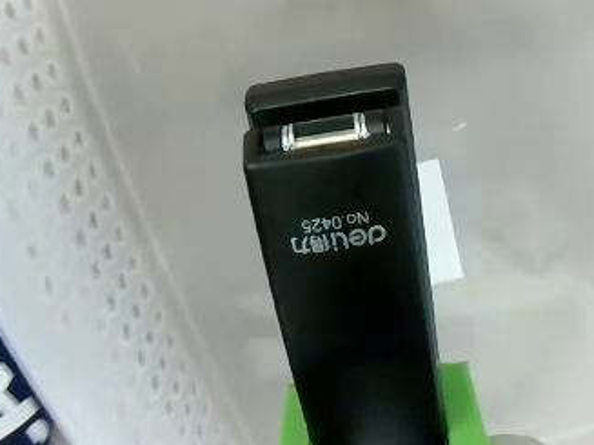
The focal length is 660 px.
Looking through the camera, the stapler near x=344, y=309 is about 111 millimeters away.
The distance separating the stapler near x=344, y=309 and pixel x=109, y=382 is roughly 114 millimeters.
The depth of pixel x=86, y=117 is 211 millimeters.
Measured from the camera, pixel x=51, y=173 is 188 millimeters away.
